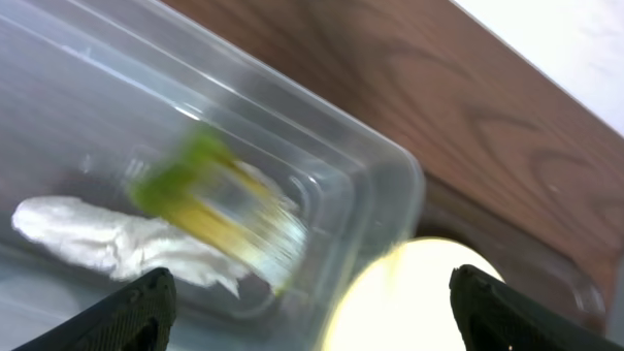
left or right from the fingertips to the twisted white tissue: left
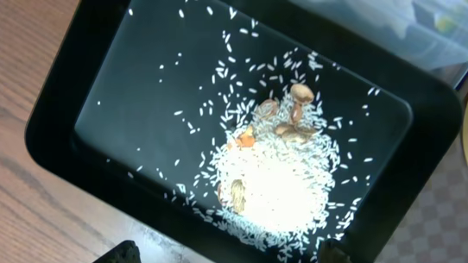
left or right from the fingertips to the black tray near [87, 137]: left
